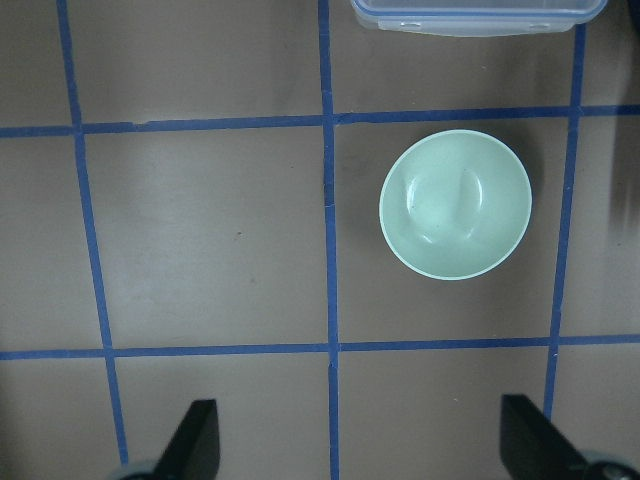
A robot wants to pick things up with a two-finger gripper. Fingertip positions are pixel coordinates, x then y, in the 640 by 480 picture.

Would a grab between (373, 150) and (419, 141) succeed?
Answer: No

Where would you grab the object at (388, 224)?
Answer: [[458, 182], [491, 128]]

